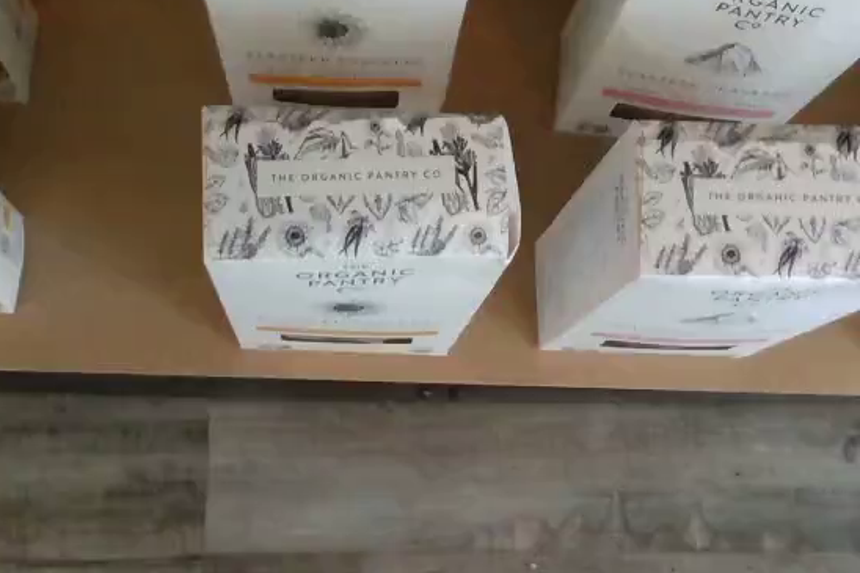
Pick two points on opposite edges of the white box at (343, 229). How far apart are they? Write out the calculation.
Physical size ≈ 12.3 cm
Opposite edges: (204, 225), (518, 235)
Size in the image = √((518 - 204)² + (235 - 225)²) = 314 px
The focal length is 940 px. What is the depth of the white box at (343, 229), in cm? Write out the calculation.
Distance = focal length · physical size / size in the image = 940 · 12.3 / 314 = 36.8 cm
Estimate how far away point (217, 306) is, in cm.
54.5
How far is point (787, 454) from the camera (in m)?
0.619
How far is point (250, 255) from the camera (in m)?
0.365
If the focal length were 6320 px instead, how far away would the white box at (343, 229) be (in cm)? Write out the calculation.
Distance = focal length · physical size / size in the image = 6320 · 12.3 / 314 = 247.6 cm
